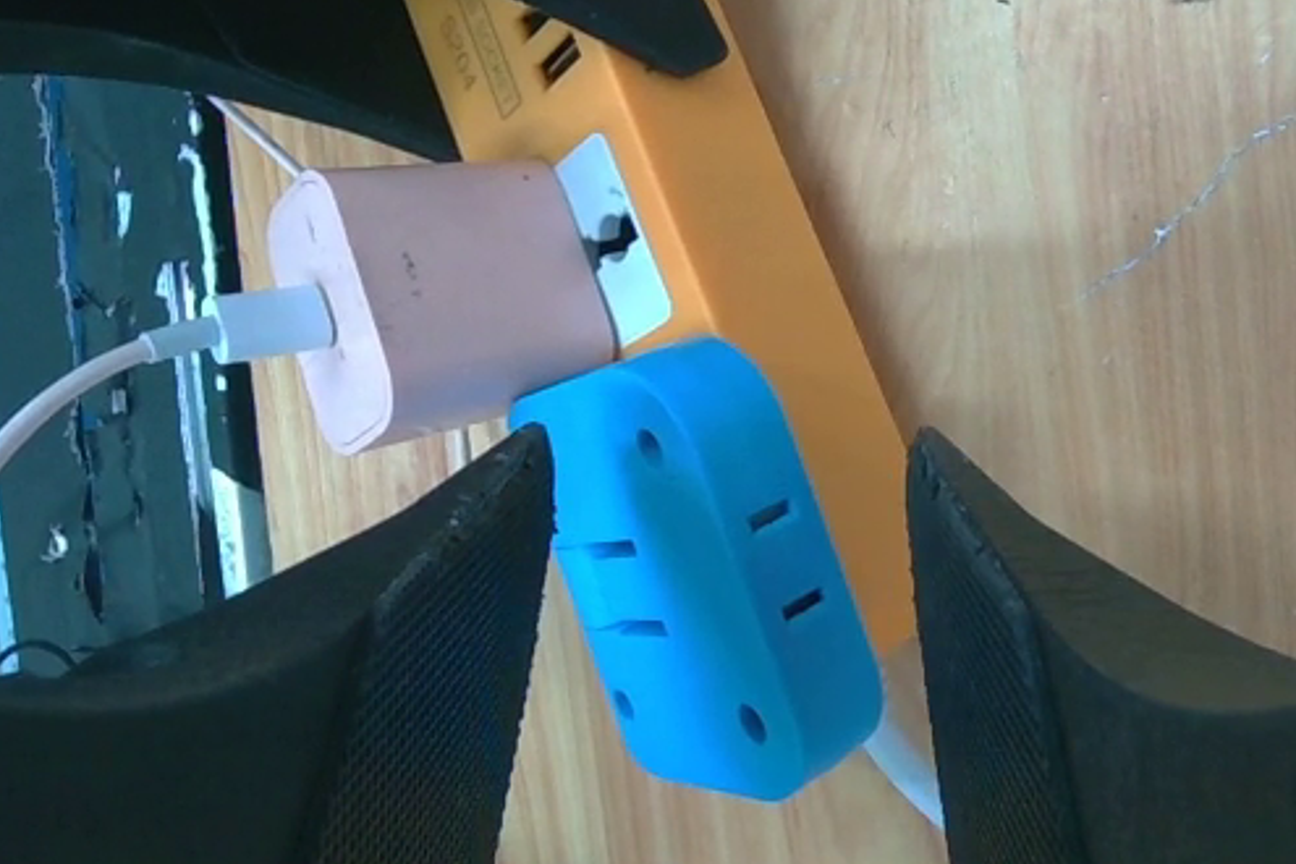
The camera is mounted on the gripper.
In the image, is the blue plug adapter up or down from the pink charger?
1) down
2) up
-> 1
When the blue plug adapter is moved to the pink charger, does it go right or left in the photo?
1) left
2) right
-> 1
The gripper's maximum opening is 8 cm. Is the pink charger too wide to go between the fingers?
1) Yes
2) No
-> 2
